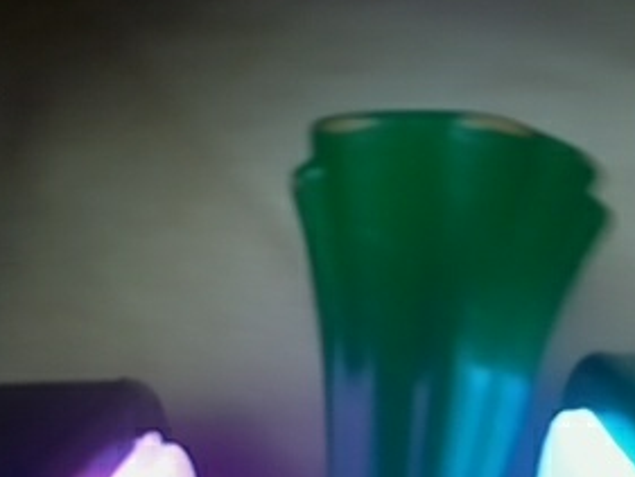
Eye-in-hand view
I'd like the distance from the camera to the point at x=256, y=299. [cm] The depth is 8.9 cm.
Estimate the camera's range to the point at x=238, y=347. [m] It's roughly 0.090 m from the lens.
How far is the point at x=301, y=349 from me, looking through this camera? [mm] Close to 88 mm.
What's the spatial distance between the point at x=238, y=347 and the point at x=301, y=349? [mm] Around 8 mm, point to point.
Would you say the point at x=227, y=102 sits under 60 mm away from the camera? No.
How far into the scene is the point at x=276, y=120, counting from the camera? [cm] Roughly 9.0 cm.
